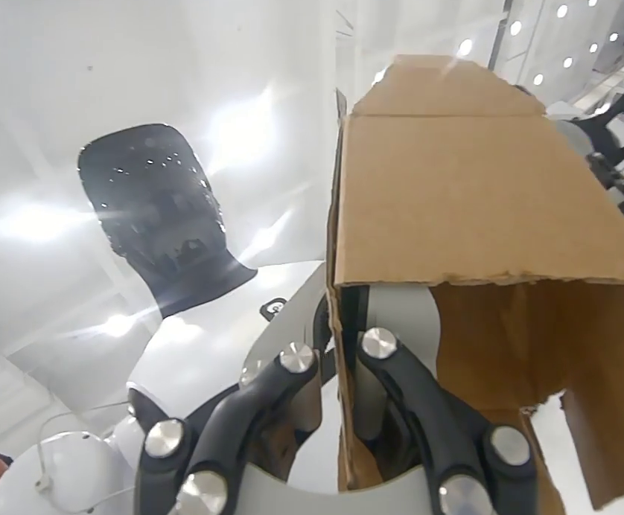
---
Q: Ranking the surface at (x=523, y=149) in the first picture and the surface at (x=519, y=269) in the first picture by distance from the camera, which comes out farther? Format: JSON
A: {"answer": "surface at (x=523, y=149) in the first picture"}
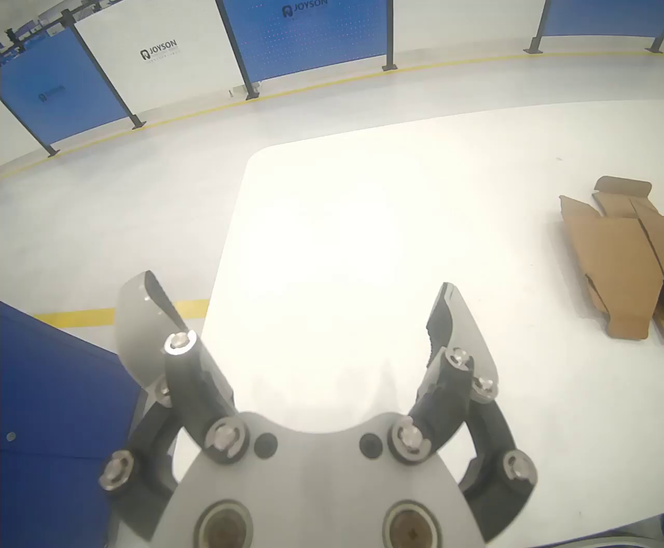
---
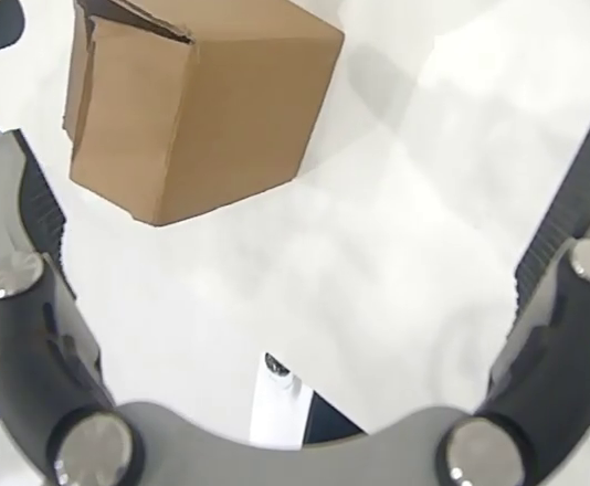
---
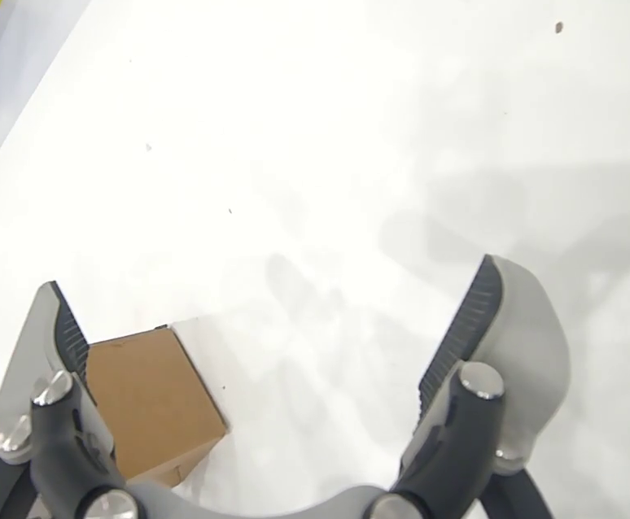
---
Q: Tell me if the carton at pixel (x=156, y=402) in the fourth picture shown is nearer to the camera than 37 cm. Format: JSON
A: {"answer": true}
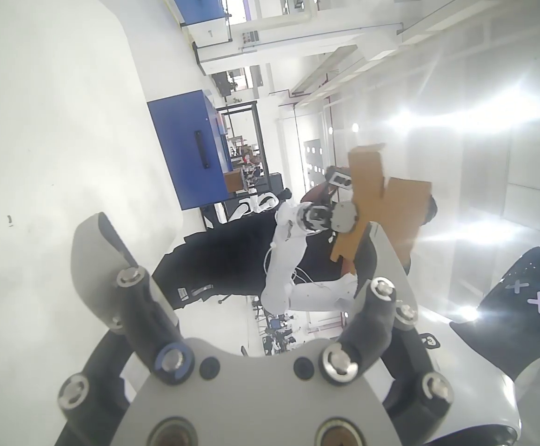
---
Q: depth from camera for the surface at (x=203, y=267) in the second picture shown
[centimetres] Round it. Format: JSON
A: {"answer_cm": 144}
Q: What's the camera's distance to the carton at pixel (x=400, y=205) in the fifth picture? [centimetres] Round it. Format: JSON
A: {"answer_cm": 35}
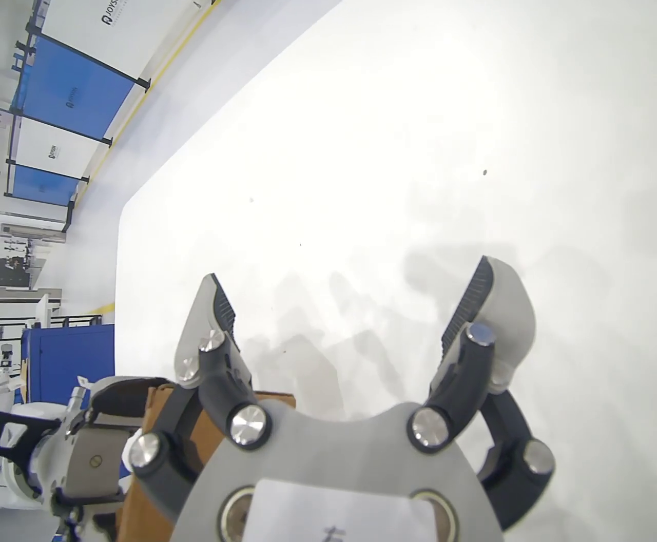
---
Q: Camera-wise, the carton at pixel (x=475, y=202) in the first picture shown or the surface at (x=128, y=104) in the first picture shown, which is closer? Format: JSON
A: {"answer": "carton at pixel (x=475, y=202) in the first picture shown"}
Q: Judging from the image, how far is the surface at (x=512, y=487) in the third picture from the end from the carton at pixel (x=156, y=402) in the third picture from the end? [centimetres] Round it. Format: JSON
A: {"answer_cm": 19}
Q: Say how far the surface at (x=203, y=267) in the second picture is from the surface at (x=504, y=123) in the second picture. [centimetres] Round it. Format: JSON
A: {"answer_cm": 146}
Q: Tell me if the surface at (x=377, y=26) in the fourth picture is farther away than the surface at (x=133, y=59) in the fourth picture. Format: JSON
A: {"answer": false}
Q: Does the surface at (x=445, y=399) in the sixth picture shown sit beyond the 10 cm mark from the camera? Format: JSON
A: {"answer": false}
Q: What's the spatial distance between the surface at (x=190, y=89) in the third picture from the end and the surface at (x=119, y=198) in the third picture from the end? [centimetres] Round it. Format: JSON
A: {"answer_cm": 12}
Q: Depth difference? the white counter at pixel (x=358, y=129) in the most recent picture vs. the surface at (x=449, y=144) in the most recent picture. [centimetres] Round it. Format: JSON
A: {"answer_cm": 5}
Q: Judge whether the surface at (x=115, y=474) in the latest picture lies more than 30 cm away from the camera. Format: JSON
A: {"answer": false}
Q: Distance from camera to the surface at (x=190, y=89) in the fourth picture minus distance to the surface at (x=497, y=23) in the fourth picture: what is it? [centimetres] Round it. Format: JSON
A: {"answer_cm": 10}
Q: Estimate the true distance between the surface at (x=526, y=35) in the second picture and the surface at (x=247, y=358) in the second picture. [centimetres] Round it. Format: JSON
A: {"answer_cm": 367}
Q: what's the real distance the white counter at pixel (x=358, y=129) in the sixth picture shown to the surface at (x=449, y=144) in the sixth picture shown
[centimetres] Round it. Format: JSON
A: {"answer_cm": 9}
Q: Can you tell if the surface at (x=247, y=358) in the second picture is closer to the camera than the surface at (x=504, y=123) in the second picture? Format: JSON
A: {"answer": true}
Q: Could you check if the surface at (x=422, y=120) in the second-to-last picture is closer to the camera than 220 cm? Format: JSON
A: {"answer": false}
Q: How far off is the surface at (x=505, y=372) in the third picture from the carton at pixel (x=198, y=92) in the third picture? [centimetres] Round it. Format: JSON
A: {"answer_cm": 14}
